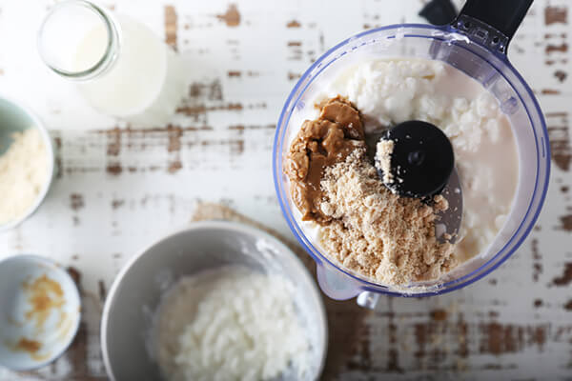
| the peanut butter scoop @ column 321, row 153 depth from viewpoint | 442 millimeters |
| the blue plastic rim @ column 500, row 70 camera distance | 471 millimeters |
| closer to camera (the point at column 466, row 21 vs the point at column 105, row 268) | the point at column 466, row 21 |
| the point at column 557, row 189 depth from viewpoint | 583 millimeters |
